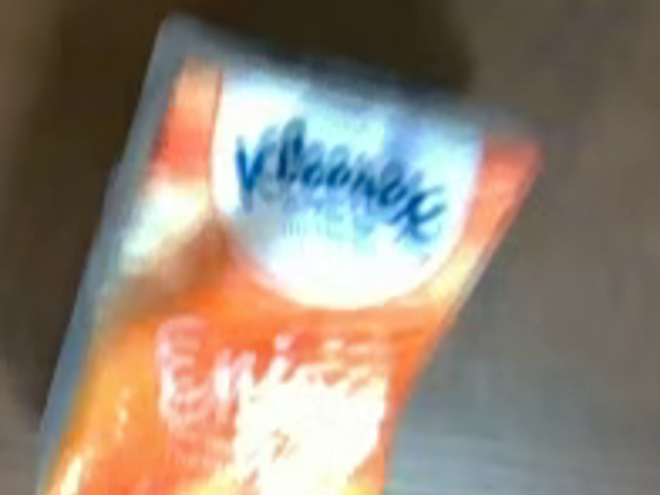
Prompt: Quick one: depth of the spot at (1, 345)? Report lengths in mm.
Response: Depth: 173 millimeters.

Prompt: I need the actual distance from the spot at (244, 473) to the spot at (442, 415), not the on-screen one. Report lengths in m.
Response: ~0.05 meters

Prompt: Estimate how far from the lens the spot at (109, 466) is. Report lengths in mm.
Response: That's 153 millimeters.

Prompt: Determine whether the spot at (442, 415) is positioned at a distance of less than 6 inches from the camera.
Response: No.

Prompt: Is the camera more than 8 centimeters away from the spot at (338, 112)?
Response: Yes.

